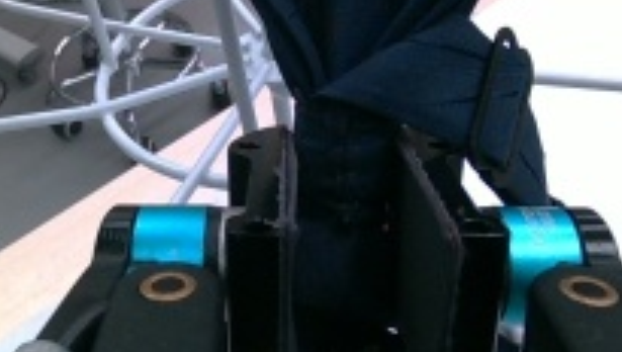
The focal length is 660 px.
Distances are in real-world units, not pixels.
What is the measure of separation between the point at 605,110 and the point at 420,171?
1.326ft

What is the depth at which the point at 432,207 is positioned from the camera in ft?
0.277

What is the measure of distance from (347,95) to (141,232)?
0.034 m

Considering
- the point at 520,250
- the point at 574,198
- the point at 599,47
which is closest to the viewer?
the point at 520,250

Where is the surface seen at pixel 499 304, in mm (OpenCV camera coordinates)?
(22, 15, 80)

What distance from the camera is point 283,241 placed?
79 millimetres

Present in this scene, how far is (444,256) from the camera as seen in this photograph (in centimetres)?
8.0

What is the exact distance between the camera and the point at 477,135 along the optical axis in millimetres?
96

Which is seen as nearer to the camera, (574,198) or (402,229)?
(402,229)

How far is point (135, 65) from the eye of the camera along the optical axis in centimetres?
136.0

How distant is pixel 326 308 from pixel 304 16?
0.145ft

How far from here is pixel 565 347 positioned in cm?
6.5

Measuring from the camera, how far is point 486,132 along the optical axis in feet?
0.317

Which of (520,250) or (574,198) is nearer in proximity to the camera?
(520,250)

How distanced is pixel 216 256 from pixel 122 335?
2.3cm

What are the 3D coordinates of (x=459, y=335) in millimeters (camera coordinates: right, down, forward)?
(18, 19, 80)

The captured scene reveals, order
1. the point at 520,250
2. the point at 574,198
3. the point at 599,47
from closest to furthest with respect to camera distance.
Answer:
the point at 520,250, the point at 574,198, the point at 599,47

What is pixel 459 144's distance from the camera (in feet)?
0.316

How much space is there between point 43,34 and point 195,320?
1.723 m

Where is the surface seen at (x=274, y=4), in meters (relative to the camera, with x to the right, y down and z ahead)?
(-0.005, -0.025, 0.094)

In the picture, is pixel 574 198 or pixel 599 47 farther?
pixel 599 47

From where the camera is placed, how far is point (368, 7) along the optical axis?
95 millimetres
